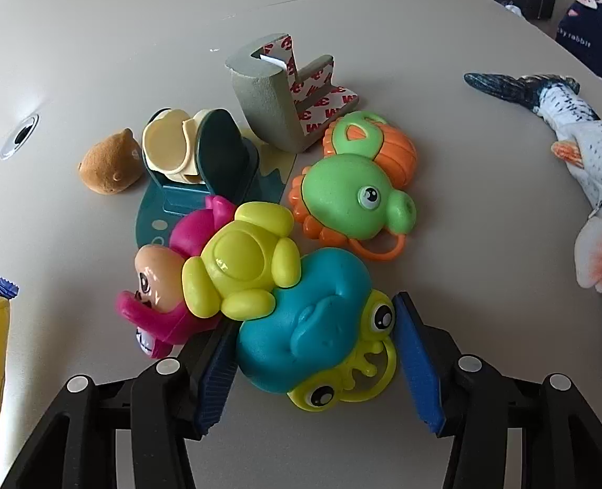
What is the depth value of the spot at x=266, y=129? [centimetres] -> Relative to the camera, the spot at x=266, y=129 sits at a depth of 14.4 cm.
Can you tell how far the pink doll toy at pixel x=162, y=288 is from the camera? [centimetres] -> The depth of the pink doll toy at pixel x=162, y=288 is 10.2 cm.
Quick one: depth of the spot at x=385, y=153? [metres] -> The depth of the spot at x=385, y=153 is 0.132 m.
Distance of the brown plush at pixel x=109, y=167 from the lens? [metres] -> Along the camera's viewing axis, the brown plush at pixel x=109, y=167 is 0.149 m out.
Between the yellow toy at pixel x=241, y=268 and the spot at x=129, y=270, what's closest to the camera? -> Between the yellow toy at pixel x=241, y=268 and the spot at x=129, y=270, the one more in the foreground is the yellow toy at pixel x=241, y=268.
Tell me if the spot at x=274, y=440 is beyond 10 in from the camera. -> No
